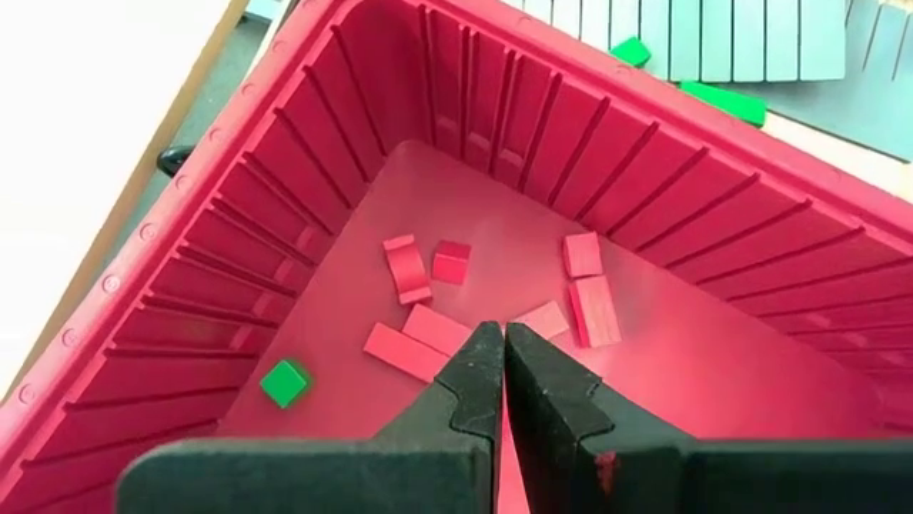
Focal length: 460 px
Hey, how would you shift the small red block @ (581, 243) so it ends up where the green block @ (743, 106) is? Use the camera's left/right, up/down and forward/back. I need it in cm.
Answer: right: 18.1, then up: 14.4, then forward: 4.3
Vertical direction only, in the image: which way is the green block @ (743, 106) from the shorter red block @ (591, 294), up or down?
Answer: up
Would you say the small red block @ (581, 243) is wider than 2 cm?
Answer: yes
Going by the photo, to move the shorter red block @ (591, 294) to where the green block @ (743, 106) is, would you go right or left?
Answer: right
